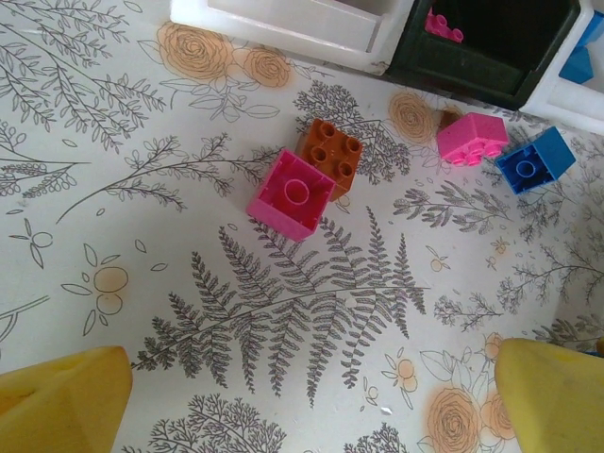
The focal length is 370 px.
1. For an arm entering from the left edge of the camera's view, which of the orange-brown brick seen at column 332, row 151 or the magenta brick seen at column 477, row 136 is first in line?
the orange-brown brick
2. Looking from the camera, on which side of the pink brick seen at column 290, row 200 would you find the magenta brick seen at column 477, row 136, left or right?
right
